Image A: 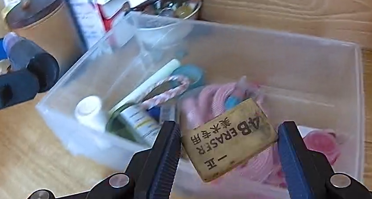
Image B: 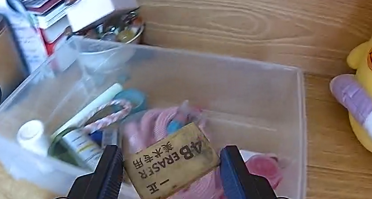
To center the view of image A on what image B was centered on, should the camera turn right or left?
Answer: right
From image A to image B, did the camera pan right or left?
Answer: right
